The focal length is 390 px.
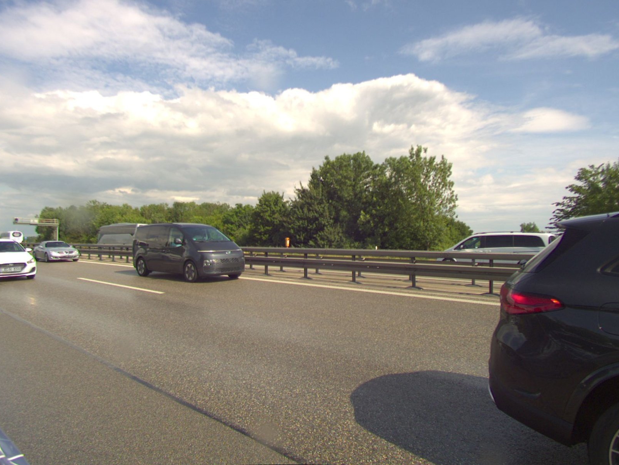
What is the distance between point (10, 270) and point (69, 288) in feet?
13.0

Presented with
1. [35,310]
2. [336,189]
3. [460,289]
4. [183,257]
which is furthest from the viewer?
[336,189]

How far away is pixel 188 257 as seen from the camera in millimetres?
12370

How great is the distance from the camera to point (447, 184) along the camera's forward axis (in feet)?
125

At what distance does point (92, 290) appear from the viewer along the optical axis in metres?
10.7

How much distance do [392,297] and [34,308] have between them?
7881 millimetres

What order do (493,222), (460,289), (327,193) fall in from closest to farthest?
1. (493,222)
2. (460,289)
3. (327,193)

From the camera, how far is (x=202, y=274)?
12.4 meters

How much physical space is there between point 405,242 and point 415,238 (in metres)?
2.27

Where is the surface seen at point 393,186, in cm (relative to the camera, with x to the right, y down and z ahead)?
(958, -508, 4483)

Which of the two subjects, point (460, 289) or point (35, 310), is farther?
point (460, 289)

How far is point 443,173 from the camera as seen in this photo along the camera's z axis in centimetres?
3804

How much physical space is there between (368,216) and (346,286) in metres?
33.8

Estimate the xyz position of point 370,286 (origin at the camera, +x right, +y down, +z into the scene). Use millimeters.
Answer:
(1792, 1550, 11422)

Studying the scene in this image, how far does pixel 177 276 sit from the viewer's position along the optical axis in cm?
1270

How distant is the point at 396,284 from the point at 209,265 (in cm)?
605

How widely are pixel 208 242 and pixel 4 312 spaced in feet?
21.1

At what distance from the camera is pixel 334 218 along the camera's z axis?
149ft

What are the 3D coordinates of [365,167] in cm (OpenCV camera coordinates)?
(647, -723, 4495)

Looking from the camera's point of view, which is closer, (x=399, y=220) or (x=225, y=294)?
(x=225, y=294)

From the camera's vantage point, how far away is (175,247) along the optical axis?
12759 millimetres

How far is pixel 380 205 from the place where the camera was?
4378cm

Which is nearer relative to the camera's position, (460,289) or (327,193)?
(460,289)
